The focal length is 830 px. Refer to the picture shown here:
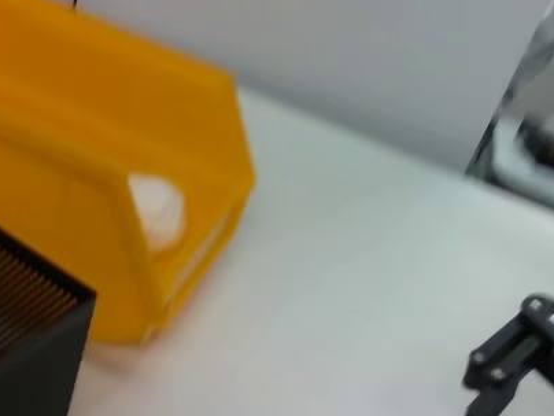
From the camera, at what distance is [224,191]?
0.50 m

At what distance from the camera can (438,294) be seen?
1.872 ft

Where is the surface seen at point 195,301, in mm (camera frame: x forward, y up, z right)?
(490, -55, -48)

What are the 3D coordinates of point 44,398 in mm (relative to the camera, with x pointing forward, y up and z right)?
(310, -70, -85)

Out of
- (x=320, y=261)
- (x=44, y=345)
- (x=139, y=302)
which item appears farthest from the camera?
(x=320, y=261)

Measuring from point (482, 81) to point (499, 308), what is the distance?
25.1cm

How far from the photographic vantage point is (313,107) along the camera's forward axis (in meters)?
0.80

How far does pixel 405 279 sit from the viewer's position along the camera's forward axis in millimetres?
575

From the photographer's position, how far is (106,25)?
1.608ft

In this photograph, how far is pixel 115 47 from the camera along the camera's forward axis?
0.49m

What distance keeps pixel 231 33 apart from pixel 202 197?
32.4 cm

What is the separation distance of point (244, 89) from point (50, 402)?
529mm

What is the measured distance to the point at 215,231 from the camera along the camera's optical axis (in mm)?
469

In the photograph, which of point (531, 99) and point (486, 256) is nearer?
point (486, 256)

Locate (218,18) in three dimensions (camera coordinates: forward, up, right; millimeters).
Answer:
(779, 177, -54)

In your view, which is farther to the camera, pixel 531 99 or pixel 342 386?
pixel 531 99

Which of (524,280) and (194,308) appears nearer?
(194,308)

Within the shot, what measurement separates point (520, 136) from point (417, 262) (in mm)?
1675

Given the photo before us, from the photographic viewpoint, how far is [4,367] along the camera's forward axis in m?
0.27

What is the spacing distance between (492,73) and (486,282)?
22.8 centimetres

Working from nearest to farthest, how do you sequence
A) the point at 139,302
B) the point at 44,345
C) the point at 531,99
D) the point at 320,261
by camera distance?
1. the point at 44,345
2. the point at 139,302
3. the point at 320,261
4. the point at 531,99

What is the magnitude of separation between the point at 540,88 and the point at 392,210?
6.356 ft

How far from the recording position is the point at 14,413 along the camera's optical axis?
296mm
